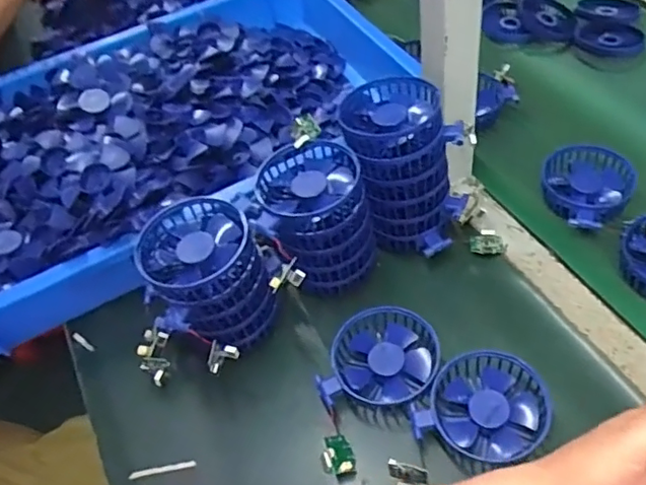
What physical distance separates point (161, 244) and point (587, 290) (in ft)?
1.24

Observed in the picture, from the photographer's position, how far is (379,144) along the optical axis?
48.6cm

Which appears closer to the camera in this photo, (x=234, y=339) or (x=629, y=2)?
(x=234, y=339)

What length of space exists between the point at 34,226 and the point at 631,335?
55.5 cm

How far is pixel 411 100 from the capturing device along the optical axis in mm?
518

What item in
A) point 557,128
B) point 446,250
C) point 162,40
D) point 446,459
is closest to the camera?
point 446,459

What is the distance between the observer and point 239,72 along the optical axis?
27.04 inches

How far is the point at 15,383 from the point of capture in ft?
4.21

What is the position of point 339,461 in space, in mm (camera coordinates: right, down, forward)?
(13, 170, 451)

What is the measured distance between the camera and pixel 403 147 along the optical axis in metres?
0.47

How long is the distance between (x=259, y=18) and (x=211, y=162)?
12.63 inches

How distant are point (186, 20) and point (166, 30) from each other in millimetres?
32

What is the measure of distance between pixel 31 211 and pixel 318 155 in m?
0.29

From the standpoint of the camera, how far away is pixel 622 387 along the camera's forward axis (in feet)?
1.45

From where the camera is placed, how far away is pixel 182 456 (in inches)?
19.19

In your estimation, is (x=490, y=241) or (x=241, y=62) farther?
(x=241, y=62)

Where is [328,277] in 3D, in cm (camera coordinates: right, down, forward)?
(0.5, 3.2, 52.6)

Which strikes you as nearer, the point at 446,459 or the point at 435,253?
the point at 446,459

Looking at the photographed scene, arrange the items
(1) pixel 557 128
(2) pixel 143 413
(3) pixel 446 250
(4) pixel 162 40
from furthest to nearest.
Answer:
(4) pixel 162 40, (1) pixel 557 128, (3) pixel 446 250, (2) pixel 143 413

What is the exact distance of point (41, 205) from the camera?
0.57m

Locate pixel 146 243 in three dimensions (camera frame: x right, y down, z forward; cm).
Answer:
(-14.3, 0.0, 48.1)

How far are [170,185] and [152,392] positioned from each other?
0.652 feet

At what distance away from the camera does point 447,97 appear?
531 millimetres
